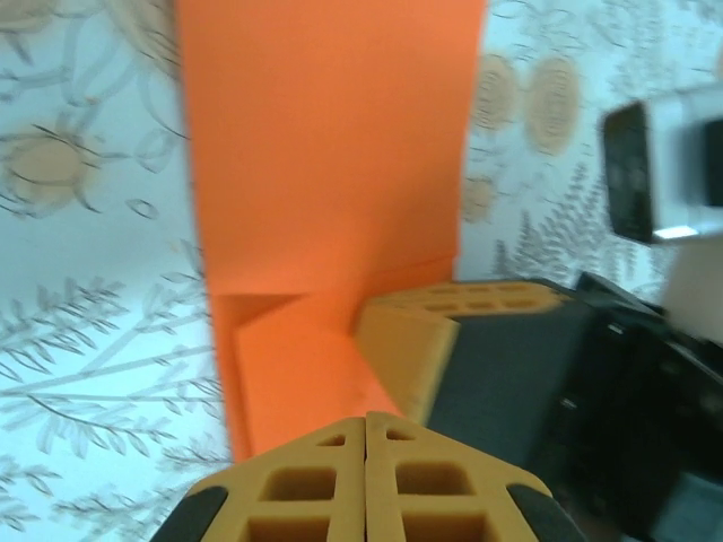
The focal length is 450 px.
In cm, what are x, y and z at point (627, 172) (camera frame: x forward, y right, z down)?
(13.5, 8.3, -3.0)

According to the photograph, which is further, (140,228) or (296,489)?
(140,228)

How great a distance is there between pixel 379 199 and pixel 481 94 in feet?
0.19

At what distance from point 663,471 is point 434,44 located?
0.14 meters

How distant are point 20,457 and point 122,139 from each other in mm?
81

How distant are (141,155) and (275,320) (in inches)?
2.31

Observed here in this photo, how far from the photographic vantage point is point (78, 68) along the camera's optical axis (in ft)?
0.31

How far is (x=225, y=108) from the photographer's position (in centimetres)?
11.4

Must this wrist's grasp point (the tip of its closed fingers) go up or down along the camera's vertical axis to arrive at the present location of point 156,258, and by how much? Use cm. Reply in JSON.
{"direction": "up", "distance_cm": 3.8}

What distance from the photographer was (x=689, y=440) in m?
0.10

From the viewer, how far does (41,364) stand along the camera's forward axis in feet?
0.34

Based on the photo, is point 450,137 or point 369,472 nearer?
point 369,472

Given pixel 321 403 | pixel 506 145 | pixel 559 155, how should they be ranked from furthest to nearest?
pixel 559 155
pixel 506 145
pixel 321 403

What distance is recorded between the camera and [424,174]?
0.513ft

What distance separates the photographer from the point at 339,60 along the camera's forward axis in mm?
128

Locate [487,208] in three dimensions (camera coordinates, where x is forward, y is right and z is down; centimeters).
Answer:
(18.1, 5.3, -2.6)

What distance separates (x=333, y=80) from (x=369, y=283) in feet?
0.22

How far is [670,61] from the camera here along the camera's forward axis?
0.23 m

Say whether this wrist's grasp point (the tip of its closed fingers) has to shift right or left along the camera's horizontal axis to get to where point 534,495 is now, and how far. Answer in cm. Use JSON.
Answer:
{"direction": "right", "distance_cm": 2.2}

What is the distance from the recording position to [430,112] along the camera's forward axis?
15.1 centimetres

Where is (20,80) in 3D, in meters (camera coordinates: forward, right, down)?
(0.090, -0.069, -0.039)

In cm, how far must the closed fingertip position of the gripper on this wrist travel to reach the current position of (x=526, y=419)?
5.6

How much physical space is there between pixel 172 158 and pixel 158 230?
0.02m

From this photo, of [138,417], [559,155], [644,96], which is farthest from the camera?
[644,96]

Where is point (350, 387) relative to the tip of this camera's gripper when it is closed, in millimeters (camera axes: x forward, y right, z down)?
(68, -4, 7)

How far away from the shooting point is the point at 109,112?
100 mm

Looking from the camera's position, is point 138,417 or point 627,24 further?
point 627,24
